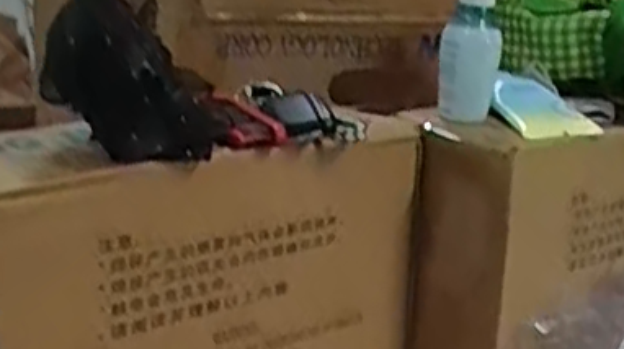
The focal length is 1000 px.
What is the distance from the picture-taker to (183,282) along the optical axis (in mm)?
536

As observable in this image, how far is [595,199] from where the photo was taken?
656 millimetres

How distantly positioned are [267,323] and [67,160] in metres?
0.144

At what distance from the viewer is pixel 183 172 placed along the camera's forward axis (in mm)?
524

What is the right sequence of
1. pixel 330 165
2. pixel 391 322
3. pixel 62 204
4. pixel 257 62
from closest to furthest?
pixel 62 204 < pixel 330 165 < pixel 391 322 < pixel 257 62

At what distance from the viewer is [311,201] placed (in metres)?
0.579

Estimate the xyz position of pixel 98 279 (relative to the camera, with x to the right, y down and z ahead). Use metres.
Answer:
(-0.105, 0.052, 0.502)

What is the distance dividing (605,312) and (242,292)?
0.270 metres

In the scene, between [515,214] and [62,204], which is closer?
[62,204]

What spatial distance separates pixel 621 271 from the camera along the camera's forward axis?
2.268 feet

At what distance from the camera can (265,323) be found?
22.76 inches

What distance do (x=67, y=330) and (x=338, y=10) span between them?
41.4 centimetres

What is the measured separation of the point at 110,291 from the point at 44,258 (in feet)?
0.168

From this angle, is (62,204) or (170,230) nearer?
(62,204)

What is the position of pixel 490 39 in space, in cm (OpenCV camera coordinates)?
(11.8, -8.9, 65.7)

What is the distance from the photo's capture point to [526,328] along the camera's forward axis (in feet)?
2.051

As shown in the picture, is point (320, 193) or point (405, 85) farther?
point (405, 85)

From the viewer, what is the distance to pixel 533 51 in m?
0.719

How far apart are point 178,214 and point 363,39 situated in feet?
1.189

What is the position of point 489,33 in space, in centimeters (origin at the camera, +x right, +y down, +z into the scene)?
(11.7, -9.3, 65.5)

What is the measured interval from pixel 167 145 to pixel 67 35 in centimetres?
7.1

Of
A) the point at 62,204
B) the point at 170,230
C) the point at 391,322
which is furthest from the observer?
the point at 391,322

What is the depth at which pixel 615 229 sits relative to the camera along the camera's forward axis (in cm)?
67.7
